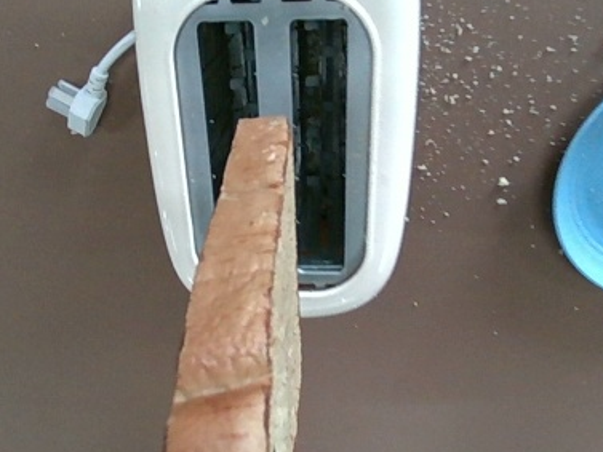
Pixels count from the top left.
- How far away from the viewer does the spot at pixel [387, 337] sit, in centimetres?
- 54 centimeters
- Which lies at a shorter distance from the camera: the spot at pixel [195, 318] or the spot at pixel [335, 139]?
- The spot at pixel [195, 318]
- Tell me how far into the scene the spot at pixel [576, 371] sits, measured from the camera. (Unit: centimetres)
- 55 centimeters
- What distance is the spot at pixel [64, 176] from the camera at, in centimetres?
- 48 centimeters
- Find which of the spot at pixel [176, 186] and the spot at pixel [128, 449] lies farther from the camera.
- The spot at pixel [128, 449]
- Taking depth into account, what's the distance between the spot at pixel [387, 337] and the spot at pixel [195, 318], in centimetres?
- 43 centimeters
